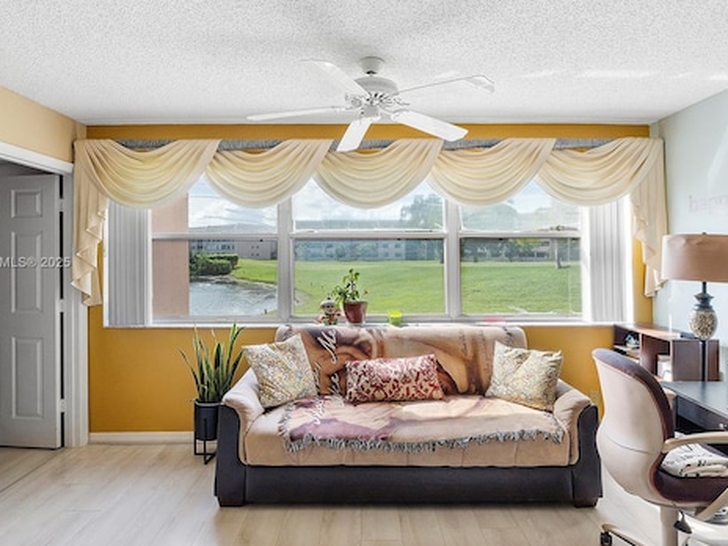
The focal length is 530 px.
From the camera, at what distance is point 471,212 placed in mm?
4338

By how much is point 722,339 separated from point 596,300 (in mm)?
964

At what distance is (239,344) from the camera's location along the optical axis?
4194mm

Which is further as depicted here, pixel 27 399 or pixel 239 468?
pixel 27 399

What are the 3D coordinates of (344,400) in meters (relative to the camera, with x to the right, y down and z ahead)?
(-0.13, 0.86, 3.61)

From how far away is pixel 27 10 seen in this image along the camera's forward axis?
7.43ft

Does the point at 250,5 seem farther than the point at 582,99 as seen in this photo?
No

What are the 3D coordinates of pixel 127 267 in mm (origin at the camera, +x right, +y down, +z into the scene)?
(-1859, -44, 4228)

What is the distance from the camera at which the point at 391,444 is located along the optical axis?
3.02m

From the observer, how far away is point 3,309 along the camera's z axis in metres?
4.09

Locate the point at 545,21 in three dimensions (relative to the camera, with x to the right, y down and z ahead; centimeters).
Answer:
(82, -113, 236)

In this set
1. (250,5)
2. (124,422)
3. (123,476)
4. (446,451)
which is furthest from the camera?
(124,422)

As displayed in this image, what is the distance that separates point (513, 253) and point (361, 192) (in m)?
1.36

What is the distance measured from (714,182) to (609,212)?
0.85 meters

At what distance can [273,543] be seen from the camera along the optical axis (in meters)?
2.68

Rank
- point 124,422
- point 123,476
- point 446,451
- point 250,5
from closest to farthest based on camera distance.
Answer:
point 250,5 → point 446,451 → point 123,476 → point 124,422

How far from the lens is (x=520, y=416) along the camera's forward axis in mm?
3127

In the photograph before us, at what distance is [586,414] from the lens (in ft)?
9.87

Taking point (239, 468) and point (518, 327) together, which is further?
point (518, 327)

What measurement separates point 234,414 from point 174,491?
0.69m

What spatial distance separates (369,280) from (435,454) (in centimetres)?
170

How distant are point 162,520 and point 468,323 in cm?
252

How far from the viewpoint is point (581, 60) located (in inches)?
112
